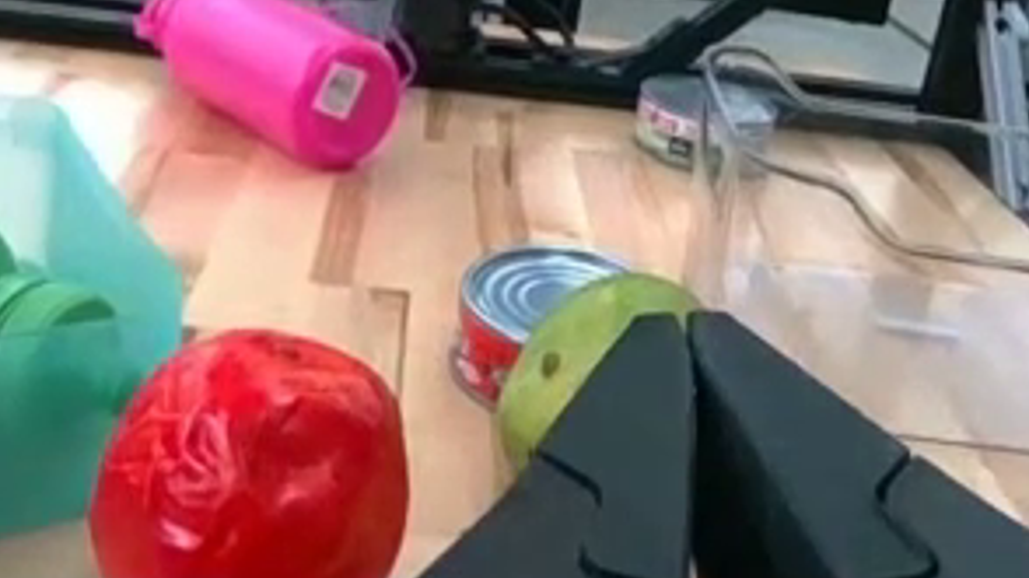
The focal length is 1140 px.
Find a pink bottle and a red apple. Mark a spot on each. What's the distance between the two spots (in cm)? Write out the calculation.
Pink bottle: at (267, 57), depth ≈ 58.4 cm
Red apple: at (250, 499), depth ≈ 26.2 cm
Gap in the image plane ≈ 15.6 cm
Depth gap = 58.4 − 26.2 = 32.2 cm
Total distance = √(gap in the image plane² + depth gap²) = √(15.6² + 32.2²) = 35.8 cm
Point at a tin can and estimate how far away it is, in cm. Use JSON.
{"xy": [516, 285], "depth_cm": 43.8}
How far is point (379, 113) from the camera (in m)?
0.591
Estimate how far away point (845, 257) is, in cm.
43.9
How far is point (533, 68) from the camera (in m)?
0.758
